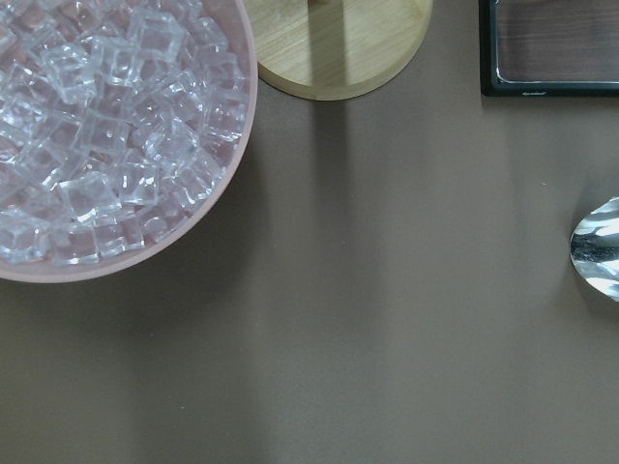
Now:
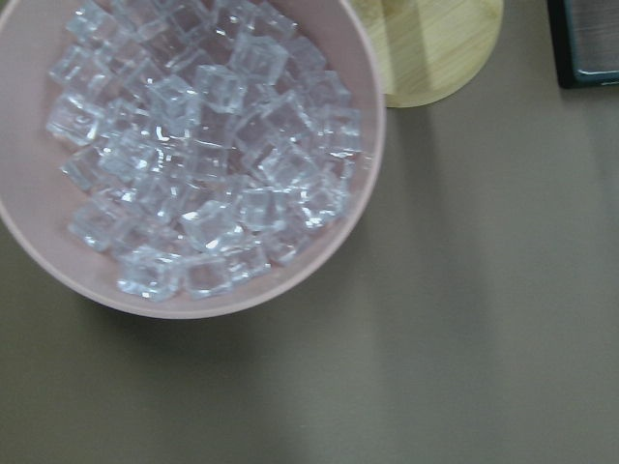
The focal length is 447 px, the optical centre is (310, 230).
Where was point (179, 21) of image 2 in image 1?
out of view
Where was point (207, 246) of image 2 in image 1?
[82, 215]
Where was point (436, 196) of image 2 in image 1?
[345, 192]
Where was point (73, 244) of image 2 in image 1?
out of view
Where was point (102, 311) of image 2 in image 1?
out of view
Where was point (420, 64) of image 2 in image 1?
[339, 57]
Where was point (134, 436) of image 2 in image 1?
[18, 401]
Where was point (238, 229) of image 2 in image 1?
[116, 202]
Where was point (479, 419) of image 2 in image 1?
[365, 418]
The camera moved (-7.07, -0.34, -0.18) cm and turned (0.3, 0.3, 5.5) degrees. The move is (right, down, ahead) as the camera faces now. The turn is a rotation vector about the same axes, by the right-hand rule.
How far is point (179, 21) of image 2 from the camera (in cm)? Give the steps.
Match in image 1: out of view, so can't triangulate
Estimated depth ≈ 26.8 cm
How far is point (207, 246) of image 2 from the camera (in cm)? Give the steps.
Match in image 1: (82, 215)
Lens distortion: small
Without the rotation = (82, 215) rotated by (-0.3, -0.3, -5.5) degrees = (79, 239)
Disparity in x = 79 - 207 = -128 px
Pixels from centre = 79 - 310 = -231 px
Depth = (focal length * move right - pixels from centre * move ahead) / disparity = (447 * (-7.07) - (-231) * (-0.18)) / (-128) = (-3160.29 - 41.58) / (-128) = -3201.87 / (-128) = 25.0 cm
